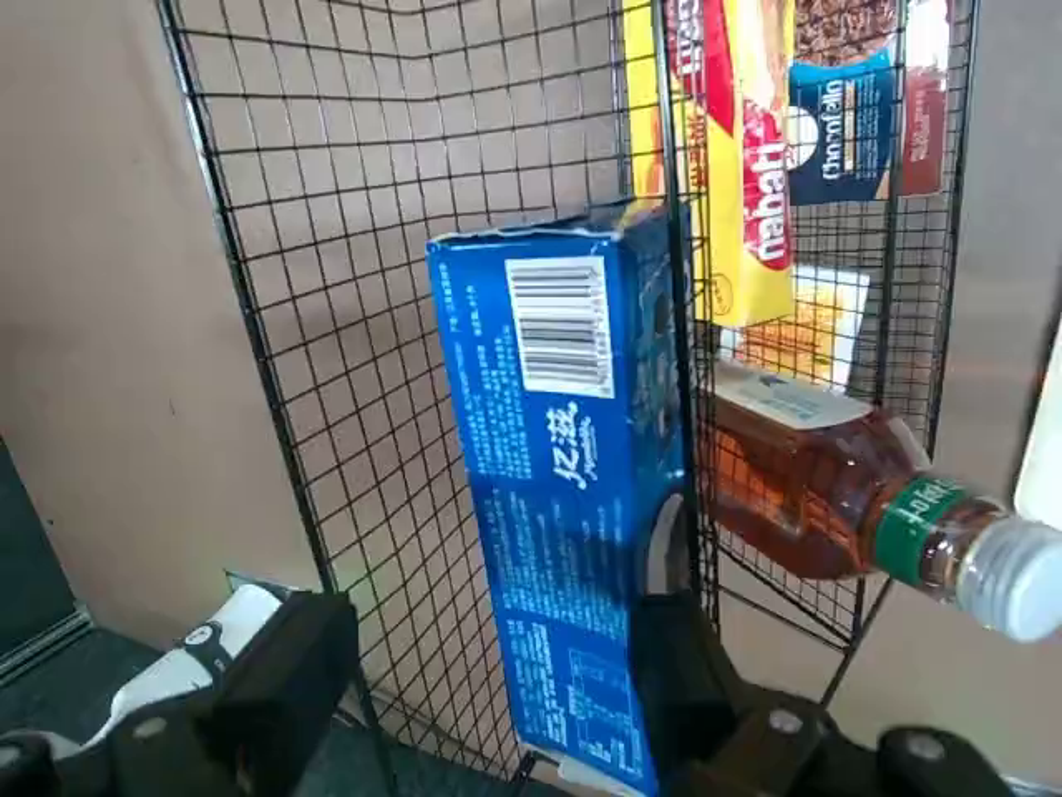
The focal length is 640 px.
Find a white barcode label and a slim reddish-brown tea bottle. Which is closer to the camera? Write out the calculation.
White barcode label: pixel (558, 294), depth ≈ 13.6 cm
Slim reddish-brown tea bottle: pixel (827, 485), depth ≈ 26.2 cm
Compare the depths: 13.6 < 26.2
Closer: white barcode label
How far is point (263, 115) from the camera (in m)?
0.689
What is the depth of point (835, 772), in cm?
8.5
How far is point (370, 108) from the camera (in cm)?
62.8
